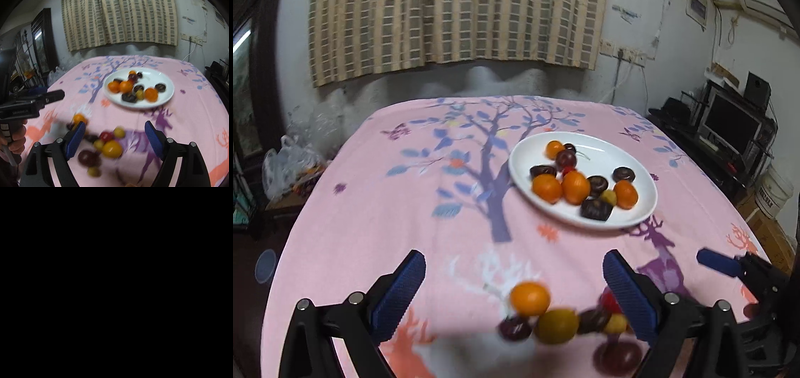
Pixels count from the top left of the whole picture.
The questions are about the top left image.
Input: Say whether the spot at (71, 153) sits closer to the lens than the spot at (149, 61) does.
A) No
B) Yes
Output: B)
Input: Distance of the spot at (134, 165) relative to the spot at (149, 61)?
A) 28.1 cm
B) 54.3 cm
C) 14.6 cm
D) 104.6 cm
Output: B)
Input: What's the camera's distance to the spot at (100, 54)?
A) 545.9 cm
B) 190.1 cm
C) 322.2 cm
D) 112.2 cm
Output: D)
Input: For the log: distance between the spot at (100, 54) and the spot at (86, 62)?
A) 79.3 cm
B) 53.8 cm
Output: B)
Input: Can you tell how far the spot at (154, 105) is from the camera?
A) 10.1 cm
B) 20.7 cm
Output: B)
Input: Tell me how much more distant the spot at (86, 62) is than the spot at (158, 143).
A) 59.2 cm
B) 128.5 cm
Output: A)
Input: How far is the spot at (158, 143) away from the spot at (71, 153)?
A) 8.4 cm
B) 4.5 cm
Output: A)
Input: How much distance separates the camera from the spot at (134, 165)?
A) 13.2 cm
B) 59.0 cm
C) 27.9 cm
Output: A)
